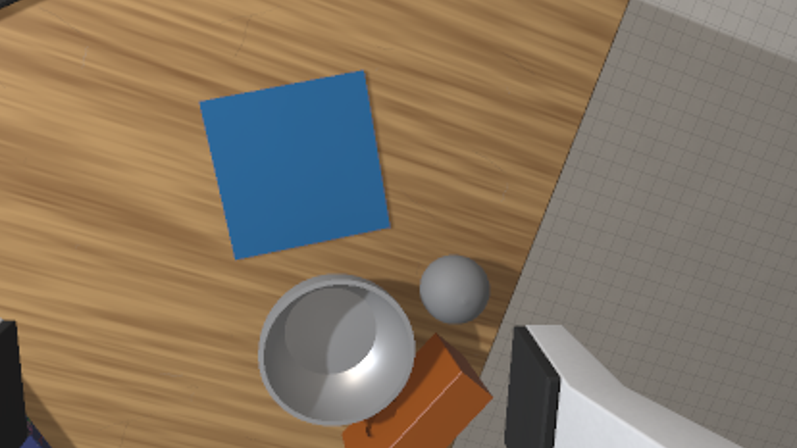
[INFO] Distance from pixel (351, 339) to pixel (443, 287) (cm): 7
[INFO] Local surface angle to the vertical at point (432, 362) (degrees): 0
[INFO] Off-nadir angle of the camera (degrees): 19
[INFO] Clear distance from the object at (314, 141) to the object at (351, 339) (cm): 2
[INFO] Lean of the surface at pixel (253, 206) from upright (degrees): 90
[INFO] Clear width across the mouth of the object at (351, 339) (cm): 8
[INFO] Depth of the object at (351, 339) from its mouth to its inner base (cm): 3
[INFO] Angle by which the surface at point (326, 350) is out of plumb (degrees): 90
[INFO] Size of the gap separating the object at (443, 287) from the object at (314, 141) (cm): 3
